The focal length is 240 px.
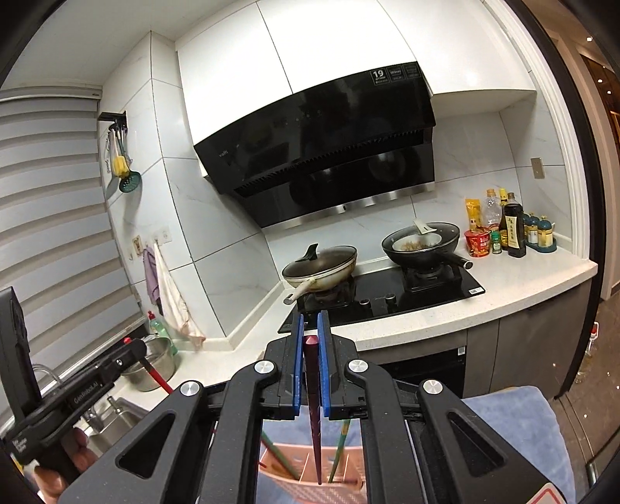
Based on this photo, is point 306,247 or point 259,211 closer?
point 259,211

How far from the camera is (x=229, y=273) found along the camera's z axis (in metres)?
0.949

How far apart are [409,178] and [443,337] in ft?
2.221

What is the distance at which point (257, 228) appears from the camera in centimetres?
124.8

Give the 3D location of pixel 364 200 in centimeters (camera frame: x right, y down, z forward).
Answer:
(24.4, -27.4, 105.8)

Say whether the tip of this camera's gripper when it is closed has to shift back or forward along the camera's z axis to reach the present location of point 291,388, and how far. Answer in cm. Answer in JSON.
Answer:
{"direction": "back", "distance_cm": 5.9}

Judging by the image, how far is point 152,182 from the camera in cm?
71.3

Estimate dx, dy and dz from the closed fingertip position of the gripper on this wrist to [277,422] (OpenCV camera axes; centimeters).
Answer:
(-8.7, 37.1, 37.3)

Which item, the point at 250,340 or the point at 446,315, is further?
the point at 250,340

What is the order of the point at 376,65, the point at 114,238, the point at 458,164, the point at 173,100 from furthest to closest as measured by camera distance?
the point at 458,164
the point at 114,238
the point at 173,100
the point at 376,65

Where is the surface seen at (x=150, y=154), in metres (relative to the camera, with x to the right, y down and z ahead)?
(-0.596, -0.392, 0.681)

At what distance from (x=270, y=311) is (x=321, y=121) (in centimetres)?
83.8

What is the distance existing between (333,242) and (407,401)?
3.847ft

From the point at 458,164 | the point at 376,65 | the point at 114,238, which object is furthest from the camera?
the point at 458,164

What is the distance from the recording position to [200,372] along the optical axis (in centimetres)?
71.7

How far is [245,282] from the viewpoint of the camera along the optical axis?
1.035 meters

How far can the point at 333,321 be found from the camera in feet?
2.712

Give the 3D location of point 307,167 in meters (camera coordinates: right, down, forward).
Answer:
(-0.015, -0.377, 0.922)

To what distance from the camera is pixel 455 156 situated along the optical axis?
3.093 ft

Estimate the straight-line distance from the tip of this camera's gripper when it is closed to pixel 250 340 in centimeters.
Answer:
82.2

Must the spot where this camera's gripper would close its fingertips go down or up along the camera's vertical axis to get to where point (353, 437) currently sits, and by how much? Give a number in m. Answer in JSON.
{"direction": "down", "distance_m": 0.338}

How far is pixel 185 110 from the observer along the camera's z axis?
802 millimetres

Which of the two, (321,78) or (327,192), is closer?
(321,78)

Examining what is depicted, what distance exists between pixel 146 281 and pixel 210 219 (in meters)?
0.373

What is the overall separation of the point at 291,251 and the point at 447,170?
36.33 inches

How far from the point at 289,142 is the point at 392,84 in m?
0.424

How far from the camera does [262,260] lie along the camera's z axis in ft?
4.016
